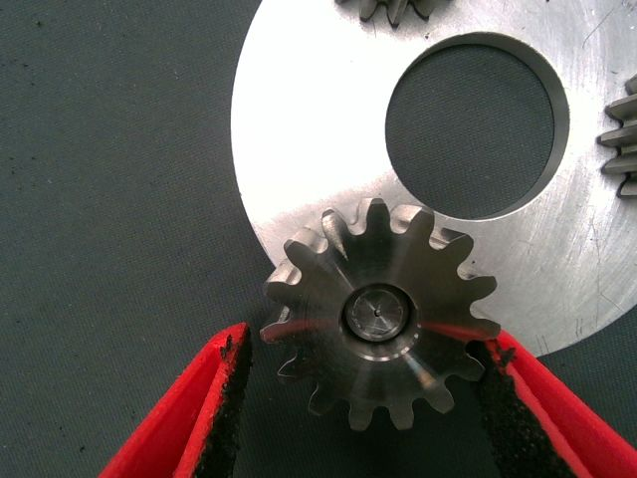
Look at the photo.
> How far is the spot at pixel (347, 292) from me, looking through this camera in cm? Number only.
7.8
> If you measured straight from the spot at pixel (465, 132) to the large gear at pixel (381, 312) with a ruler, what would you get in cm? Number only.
6.3
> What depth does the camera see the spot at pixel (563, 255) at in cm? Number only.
11.1
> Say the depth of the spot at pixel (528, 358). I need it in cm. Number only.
7.5
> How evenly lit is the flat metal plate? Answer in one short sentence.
It is unevenly lit, with a bright glare on its upper left part.
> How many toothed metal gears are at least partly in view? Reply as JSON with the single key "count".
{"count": 3}
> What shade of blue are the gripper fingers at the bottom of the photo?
They aren't blue; they're red and black.
